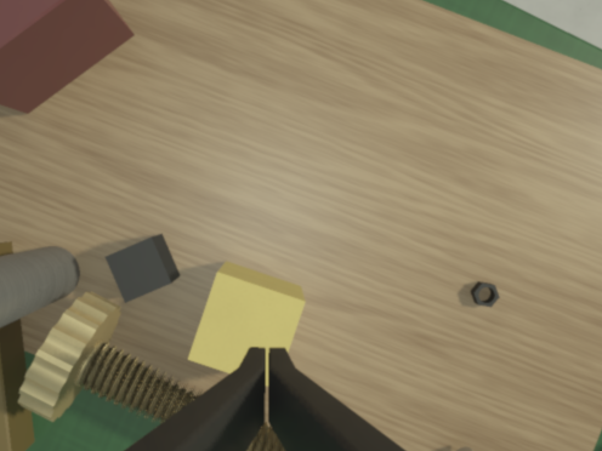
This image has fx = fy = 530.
Camera distance of the nut seen at [492, 297]? Round it. Don't use digits.
twenty-three centimetres

What distance separates the bolt seen at [125, 382] from the camera? Round it. Don't use digits.
twenty centimetres

i need the depth for the cube seen at [245, 317]
Round it. Don't use digits.
twenty centimetres

